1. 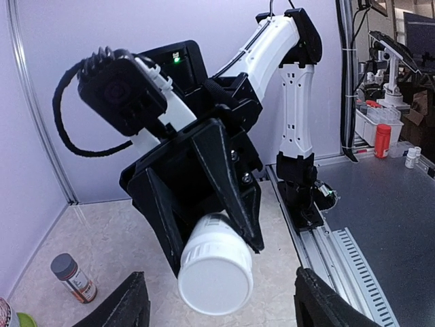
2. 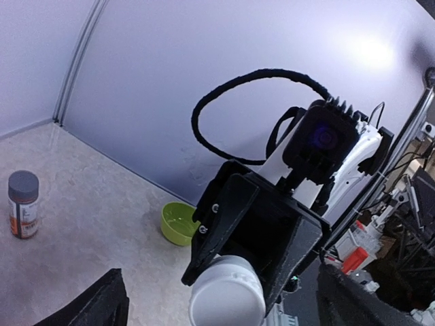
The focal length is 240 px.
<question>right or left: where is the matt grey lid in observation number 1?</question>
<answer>Left</answer>
